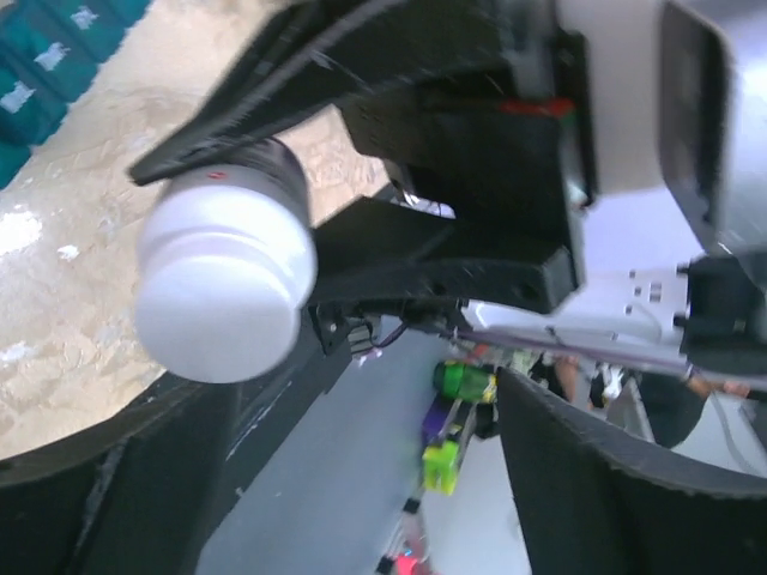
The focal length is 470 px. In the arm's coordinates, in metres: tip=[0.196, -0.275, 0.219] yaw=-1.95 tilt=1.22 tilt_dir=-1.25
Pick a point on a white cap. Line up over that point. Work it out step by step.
White cap: pixel (228, 258)
Spot straight below the gripper: (2, 302)
Gap right in the picture ≈ -0.043 m, ignoring height (the point only appears right of the landing spot because of the viewpoint)
Gap up in the picture ≈ 0.039 m
Picture right, in the arm's axes = (cos(yaw), sin(yaw)) = (cos(-1.95), sin(-1.95)) = (-0.370, -0.929)
Picture up, in the arm's axes = (-sin(yaw), cos(yaw)) = (0.929, -0.370)
Move = gap right × picture right + gap up × picture up = -0.043 × (-0.370, -0.929) + 0.039 × (0.929, -0.370) = (0.052, 0.026) m
Target = tip + move = (0.196, -0.275) + (0.052, 0.026) = (0.248, -0.249) m
Distance to move = √(0.052² + 0.026²) = 0.058 m
Lined up to begin with (within 0.02 m)? 0.058 ≥ 0.02, so no
